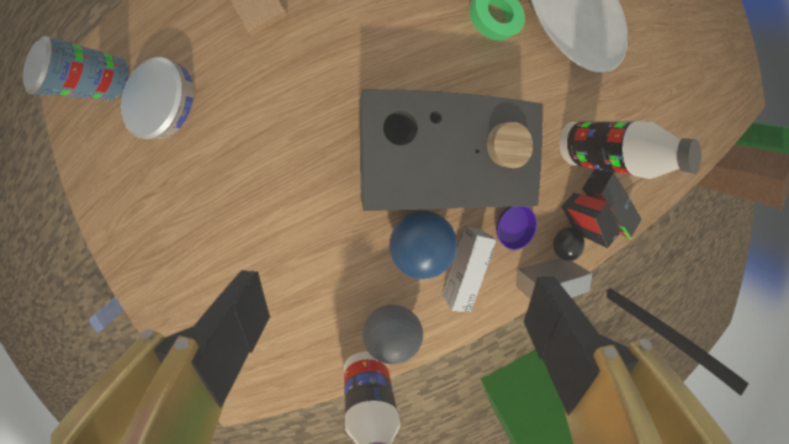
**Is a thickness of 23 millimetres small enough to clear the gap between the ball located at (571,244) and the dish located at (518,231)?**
Yes

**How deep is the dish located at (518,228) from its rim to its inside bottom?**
~13 millimetres

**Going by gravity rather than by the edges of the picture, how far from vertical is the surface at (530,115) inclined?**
~90°

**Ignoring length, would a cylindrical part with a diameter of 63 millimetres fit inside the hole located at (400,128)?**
No

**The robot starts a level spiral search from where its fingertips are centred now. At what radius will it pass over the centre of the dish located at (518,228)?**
~172 millimetres

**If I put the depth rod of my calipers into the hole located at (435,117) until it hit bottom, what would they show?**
~13 millimetres

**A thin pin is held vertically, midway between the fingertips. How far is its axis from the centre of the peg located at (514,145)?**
~137 millimetres

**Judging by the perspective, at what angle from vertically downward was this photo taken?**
~17°

